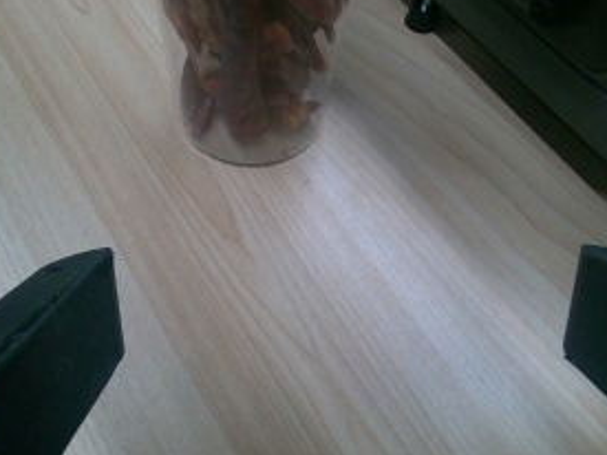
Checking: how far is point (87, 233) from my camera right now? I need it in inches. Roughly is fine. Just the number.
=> 7
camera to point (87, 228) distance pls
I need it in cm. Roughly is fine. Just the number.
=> 18
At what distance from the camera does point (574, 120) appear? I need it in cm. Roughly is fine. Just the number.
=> 20
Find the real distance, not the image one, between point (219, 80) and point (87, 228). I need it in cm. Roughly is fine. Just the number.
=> 7
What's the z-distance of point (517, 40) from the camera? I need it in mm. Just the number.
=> 200
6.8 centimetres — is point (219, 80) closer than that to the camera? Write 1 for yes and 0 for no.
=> 0
